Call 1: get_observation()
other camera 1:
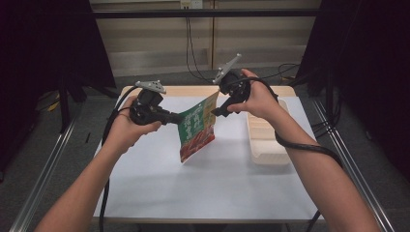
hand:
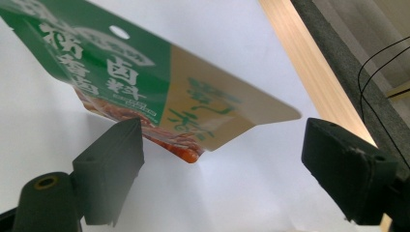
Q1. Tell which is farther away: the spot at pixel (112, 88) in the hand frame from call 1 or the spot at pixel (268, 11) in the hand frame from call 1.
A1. the spot at pixel (268, 11) in the hand frame from call 1

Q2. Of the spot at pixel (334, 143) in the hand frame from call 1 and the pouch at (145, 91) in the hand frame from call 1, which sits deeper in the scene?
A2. the pouch at (145, 91) in the hand frame from call 1

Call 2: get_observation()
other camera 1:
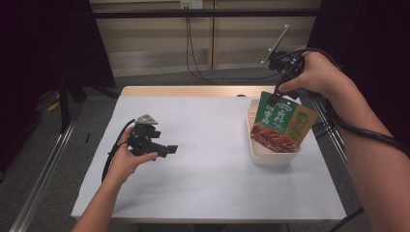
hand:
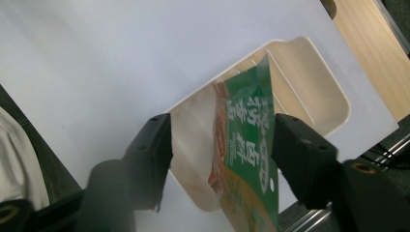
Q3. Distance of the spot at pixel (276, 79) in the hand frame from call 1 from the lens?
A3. 34.0 cm

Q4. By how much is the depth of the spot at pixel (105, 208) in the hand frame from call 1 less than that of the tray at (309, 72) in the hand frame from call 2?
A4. 21.1 cm

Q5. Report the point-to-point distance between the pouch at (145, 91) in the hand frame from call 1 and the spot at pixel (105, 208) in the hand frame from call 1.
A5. 9.2 cm

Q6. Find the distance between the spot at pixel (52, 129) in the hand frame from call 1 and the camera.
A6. 26.4 cm

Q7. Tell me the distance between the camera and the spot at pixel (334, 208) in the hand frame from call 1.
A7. 28.8 cm

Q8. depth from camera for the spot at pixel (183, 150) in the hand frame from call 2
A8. 33.8 cm

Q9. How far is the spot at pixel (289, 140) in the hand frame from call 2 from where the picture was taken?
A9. 8.3 cm

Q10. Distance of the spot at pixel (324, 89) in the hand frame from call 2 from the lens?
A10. 27.5 cm

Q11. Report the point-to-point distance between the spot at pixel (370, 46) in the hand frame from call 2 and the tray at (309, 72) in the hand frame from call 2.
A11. 18.6 cm

